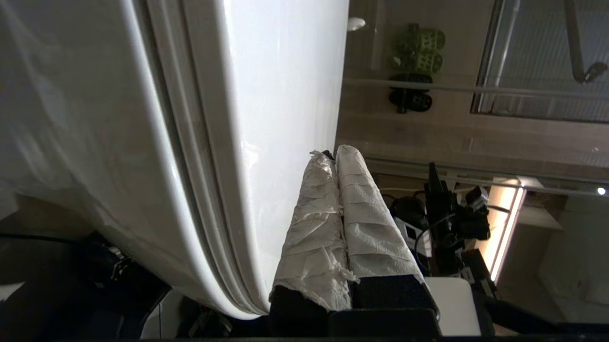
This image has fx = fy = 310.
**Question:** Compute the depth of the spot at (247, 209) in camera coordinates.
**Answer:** approx. 0.21 m

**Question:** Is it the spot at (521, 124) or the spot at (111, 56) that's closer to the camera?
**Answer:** the spot at (111, 56)

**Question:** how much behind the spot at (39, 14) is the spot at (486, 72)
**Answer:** approx. 1.52 m

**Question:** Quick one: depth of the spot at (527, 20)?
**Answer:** approx. 1.54 m

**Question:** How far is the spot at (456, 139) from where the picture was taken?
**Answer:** approx. 1.83 m

